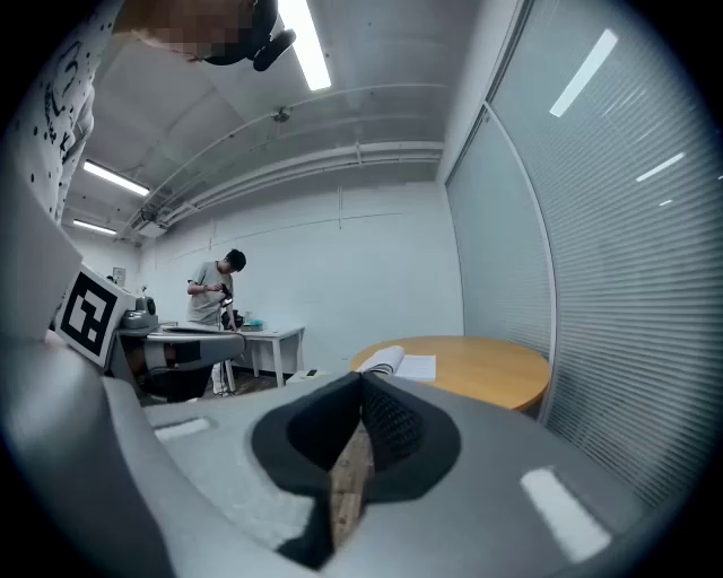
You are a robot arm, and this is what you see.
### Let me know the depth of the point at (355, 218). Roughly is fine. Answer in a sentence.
The photo places the point at (355, 218) at a depth of 7 feet.

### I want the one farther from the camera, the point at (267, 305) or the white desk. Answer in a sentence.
Comparing the point at (267, 305) with the white desk, the object at greater depth is the point at (267, 305).

